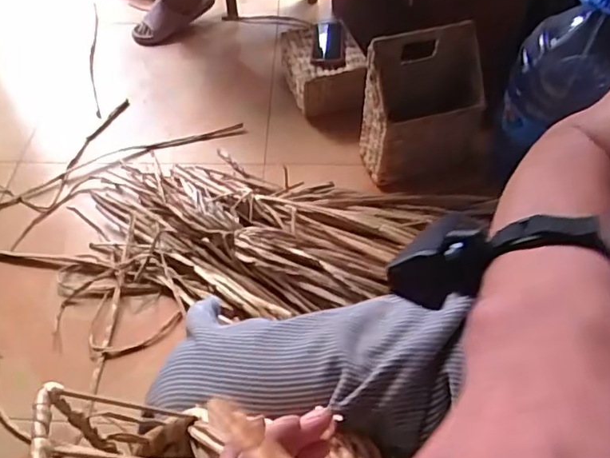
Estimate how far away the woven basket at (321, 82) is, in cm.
136.1
